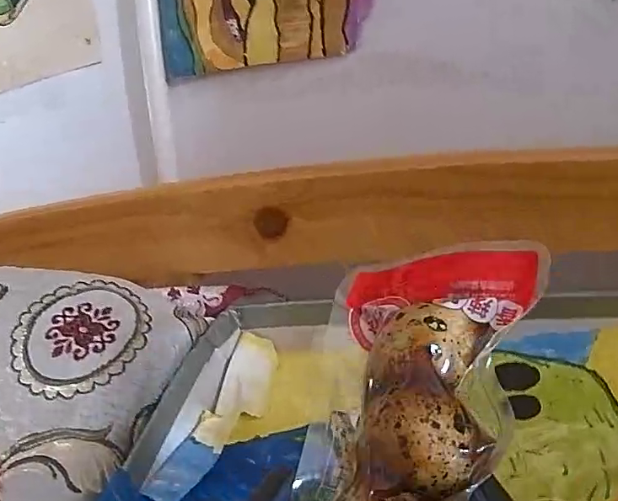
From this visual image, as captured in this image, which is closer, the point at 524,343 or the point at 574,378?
the point at 574,378

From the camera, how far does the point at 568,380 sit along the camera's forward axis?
0.960ft

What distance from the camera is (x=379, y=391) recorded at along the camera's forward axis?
147 millimetres

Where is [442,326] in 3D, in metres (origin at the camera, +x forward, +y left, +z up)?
(0.154, -0.033, -0.019)

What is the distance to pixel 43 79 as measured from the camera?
440 mm

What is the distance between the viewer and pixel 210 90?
1.342 ft

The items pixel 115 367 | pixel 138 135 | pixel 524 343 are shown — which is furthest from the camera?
pixel 138 135

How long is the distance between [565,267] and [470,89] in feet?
0.41

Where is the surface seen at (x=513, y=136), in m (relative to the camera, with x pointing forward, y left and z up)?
(0.367, -0.124, 0.072)

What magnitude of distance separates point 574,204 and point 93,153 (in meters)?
0.33

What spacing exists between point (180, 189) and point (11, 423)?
169 mm

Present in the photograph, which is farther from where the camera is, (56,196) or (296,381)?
(56,196)

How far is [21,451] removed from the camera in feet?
0.80

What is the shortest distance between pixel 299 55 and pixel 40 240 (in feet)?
0.68

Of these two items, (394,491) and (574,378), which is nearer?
(394,491)

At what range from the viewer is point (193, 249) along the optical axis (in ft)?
1.20

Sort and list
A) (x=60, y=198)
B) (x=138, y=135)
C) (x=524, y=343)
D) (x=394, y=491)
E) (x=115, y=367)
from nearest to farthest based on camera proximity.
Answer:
(x=394, y=491) → (x=115, y=367) → (x=524, y=343) → (x=138, y=135) → (x=60, y=198)

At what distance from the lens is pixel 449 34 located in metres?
0.36

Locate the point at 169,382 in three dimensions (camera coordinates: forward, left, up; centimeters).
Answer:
(30.0, 7.0, -6.4)

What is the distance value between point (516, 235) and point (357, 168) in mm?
92

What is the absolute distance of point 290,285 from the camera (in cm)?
35.7

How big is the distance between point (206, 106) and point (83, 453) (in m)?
0.25

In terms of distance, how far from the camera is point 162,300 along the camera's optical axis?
1.123 feet
